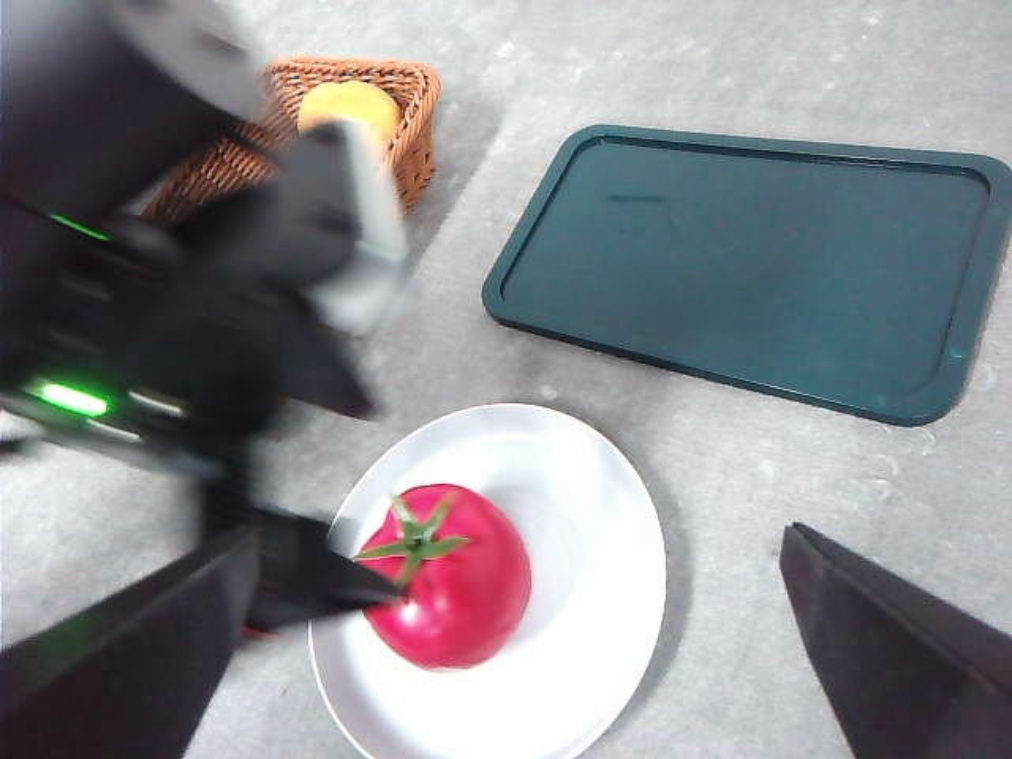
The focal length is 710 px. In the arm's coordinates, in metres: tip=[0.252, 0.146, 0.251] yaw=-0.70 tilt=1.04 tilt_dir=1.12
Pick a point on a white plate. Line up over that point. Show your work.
White plate: pixel (543, 699)
Going straight down, the gripper lands at: (728, 746)
Error right in the image ≈ -0.077 m
Error up in the image ≈ 0.021 m
Image right, in the arm's axes = (cos(yaw), sin(yaw)) = (cos(-0.70), sin(-0.70)) = (0.765, -0.644)
Image up, in the arm's axes = (-sin(yaw), cos(yaw)) = (0.644, 0.765)
Move = error right × image right + error up × image up = -0.077 × (0.765, -0.644) + 0.021 × (0.644, 0.765) = (-0.045, 0.066) m
Goal = tip + move = (0.252, 0.146) + (-0.045, 0.066) = (0.207, 0.212) m
Length of the move = √((-0.045)² + 0.066²) = 0.080 m
Lined up already (within 0.02 m)? 0.080 ≥ 0.02, so no
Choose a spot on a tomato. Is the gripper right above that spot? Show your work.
Tomato: pixel (448, 546)
Going straight down, the gripper lands at: (728, 746)
Error right in the image ≈ -0.091 m
Error up in the image ≈ 0.068 m
Image right, in the arm's axes = (cos(yaw), sin(yaw)) = (cos(-0.70), sin(-0.70)) = (0.765, -0.644)
Image up, in the arm's axes = (-sin(yaw), cos(yaw)) = (0.644, 0.765)
Move = error right × image right + error up × image up = -0.091 × (0.765, -0.644) + 0.068 × (0.644, 0.765) = (-0.026, 0.111) m
Goal = tip + move = (0.252, 0.146) + (-0.026, 0.111) = (0.226, 0.257) m
Length of the move = √((-0.026)² + 0.111²) = 0.114 m
Lined up (within 0.02 m)? 0.114 ≥ 0.02, so no
